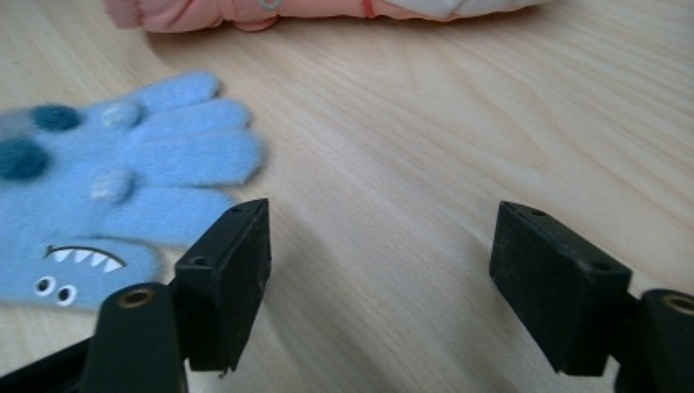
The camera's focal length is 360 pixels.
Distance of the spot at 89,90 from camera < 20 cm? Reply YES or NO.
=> YES.
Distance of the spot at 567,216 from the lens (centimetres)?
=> The depth is 11.4 cm.
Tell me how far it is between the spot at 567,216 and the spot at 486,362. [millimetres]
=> Close to 54 mm.
